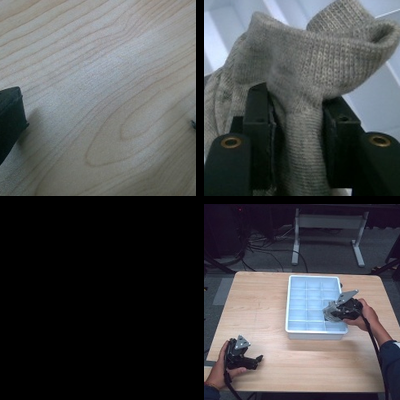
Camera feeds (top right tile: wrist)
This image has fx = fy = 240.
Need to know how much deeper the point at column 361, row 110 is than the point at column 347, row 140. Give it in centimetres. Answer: ~13.4cm
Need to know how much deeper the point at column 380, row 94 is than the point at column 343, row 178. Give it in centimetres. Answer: ~10.9cm
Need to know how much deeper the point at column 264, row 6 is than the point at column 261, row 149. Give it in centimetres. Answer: ~8.0cm
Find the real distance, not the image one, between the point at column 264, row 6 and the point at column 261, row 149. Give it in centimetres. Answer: ~11.0cm
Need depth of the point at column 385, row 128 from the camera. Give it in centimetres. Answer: ~19.0cm
